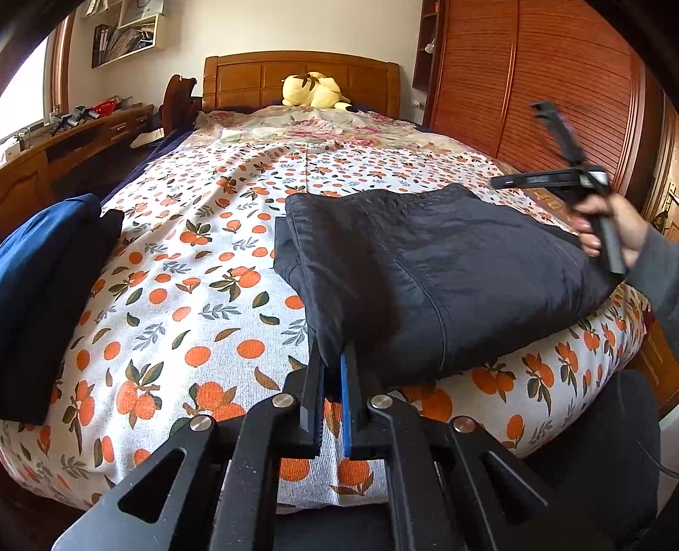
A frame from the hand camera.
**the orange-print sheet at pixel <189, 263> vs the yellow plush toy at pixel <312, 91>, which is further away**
the yellow plush toy

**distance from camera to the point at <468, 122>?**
1.19 m

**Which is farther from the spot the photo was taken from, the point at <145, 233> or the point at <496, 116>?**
the point at <496, 116>

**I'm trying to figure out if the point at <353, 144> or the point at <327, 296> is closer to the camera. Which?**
the point at <327, 296>

